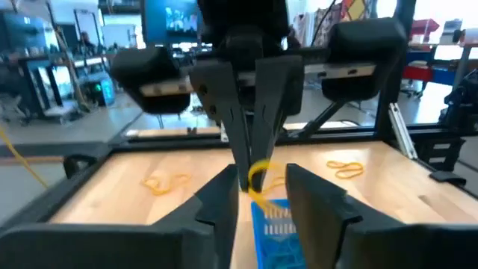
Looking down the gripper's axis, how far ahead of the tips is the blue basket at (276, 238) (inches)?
6.6 in.
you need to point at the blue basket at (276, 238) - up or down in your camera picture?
Down.
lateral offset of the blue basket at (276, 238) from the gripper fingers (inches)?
1.5 in right.
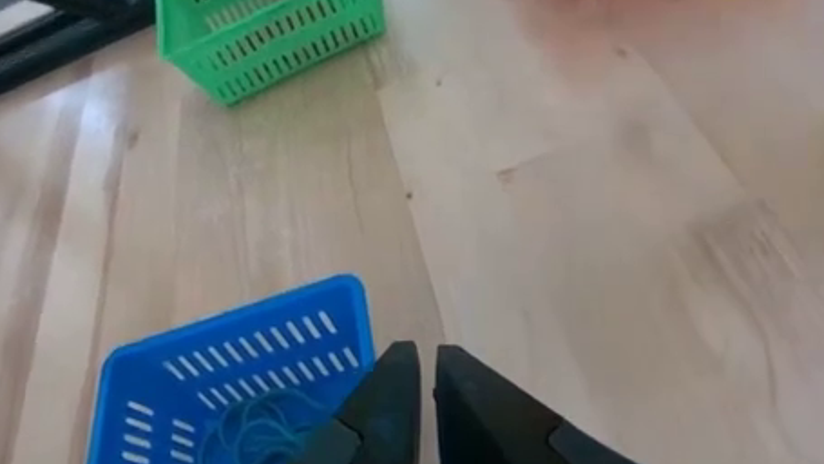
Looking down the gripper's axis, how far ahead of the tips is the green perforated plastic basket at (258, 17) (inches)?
11.4 in.
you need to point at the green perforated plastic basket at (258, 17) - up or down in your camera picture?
Up.
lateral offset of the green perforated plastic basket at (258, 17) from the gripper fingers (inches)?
3.2 in left.
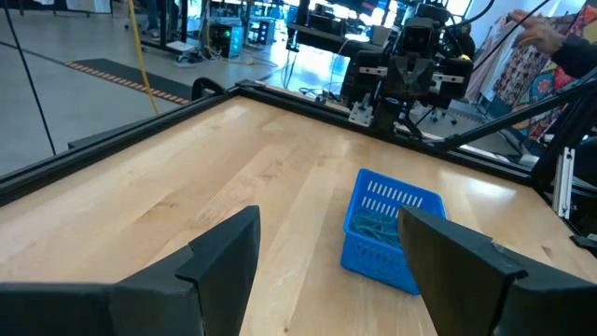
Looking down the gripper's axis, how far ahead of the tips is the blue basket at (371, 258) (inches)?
6.1 in.
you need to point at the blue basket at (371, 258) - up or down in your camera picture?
Down.
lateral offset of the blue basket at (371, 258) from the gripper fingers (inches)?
2.3 in right.
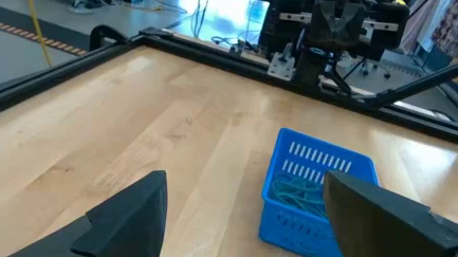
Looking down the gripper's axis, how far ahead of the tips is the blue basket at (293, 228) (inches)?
6.1 in.
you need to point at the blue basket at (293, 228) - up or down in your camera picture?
Down.
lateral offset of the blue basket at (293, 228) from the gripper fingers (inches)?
2.3 in right.
